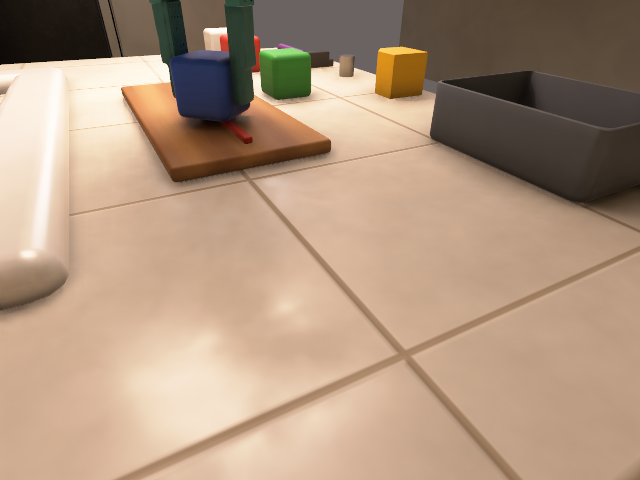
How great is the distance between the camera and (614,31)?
3.070 metres

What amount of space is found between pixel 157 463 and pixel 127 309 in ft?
0.246

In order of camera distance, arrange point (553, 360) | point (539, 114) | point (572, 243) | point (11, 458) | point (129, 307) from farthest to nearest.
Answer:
1. point (539, 114)
2. point (572, 243)
3. point (129, 307)
4. point (553, 360)
5. point (11, 458)

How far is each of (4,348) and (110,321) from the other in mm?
38

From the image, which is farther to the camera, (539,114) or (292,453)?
(539,114)

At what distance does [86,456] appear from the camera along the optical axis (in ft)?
0.396

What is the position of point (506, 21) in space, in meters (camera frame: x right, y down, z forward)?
(1.791, -2.099, 3.829)

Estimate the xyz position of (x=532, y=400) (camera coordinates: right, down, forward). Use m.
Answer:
(0.074, 0.056, 0.138)

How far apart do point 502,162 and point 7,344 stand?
313 mm

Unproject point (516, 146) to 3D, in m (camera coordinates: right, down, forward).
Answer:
(0.141, -0.067, 0.286)

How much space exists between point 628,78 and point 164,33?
3.858 meters

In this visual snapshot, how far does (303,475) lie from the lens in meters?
0.117

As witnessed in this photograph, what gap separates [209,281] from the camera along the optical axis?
0.626 feet

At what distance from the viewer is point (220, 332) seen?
163mm

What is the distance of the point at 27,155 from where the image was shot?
0.884 ft

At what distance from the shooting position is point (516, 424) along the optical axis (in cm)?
13.1

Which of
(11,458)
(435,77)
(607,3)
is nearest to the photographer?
(11,458)

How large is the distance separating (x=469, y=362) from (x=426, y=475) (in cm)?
4.9

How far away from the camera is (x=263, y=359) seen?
0.152m

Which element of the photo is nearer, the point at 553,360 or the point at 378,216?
the point at 553,360

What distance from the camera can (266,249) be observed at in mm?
214

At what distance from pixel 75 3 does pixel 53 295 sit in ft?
9.513

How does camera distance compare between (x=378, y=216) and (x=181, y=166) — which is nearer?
(x=378, y=216)
